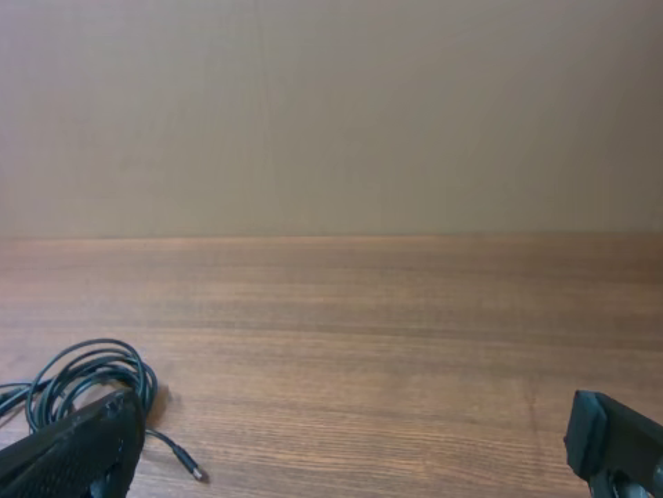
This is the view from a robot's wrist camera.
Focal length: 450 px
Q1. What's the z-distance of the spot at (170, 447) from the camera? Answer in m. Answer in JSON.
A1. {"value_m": 0.33}

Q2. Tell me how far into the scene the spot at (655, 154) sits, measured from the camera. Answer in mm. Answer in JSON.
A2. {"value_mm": 504}

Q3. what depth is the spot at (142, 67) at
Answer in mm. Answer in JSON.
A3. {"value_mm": 596}

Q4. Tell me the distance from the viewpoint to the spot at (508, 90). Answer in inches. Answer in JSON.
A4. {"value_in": 20}

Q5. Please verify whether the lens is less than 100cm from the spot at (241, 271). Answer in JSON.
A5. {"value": true}

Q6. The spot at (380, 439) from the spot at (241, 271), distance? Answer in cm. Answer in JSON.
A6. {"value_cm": 32}

